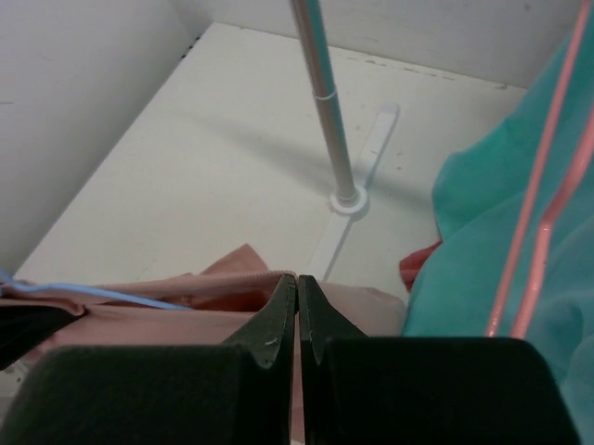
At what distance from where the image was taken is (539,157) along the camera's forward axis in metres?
0.405

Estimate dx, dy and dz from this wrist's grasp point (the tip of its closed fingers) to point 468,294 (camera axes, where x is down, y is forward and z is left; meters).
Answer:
(0.054, 0.256, -0.188)

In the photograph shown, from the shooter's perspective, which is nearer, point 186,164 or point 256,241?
point 256,241

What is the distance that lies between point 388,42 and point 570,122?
374mm

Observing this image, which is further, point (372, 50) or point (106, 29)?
point (106, 29)

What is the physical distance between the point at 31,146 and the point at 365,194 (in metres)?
0.686

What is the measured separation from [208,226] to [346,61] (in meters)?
0.404

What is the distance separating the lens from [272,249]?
0.573 metres

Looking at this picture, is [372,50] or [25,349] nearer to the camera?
[25,349]

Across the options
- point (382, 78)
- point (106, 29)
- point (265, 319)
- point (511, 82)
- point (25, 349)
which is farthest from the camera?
point (106, 29)

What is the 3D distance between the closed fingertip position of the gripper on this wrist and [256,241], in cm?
44.3

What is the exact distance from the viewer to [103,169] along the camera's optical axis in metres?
0.748

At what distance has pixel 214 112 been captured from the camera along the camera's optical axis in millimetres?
728

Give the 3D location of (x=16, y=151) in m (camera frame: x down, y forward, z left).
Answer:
(-0.147, 0.720, 0.569)

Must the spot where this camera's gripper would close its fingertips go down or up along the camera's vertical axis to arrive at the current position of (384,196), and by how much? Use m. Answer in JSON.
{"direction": "up", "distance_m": 0.068}

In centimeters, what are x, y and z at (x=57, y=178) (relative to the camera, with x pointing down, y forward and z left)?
(-10.3, 79.9, 54.1)

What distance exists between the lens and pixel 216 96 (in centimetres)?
74.6

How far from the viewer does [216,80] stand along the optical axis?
765 millimetres

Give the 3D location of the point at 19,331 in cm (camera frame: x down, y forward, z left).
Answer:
(8.4, 28.3, 22.1)

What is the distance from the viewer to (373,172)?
0.579 m

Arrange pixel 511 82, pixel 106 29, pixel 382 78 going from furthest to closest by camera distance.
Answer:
pixel 106 29 → pixel 382 78 → pixel 511 82

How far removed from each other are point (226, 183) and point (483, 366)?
0.640 metres

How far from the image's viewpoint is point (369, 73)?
2.181 feet

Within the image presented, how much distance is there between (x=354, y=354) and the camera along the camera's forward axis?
3.4 centimetres

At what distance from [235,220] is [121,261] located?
0.727ft

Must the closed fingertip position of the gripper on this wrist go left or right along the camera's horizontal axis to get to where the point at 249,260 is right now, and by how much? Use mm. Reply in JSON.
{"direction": "left", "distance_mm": 80}

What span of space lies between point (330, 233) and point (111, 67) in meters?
0.655
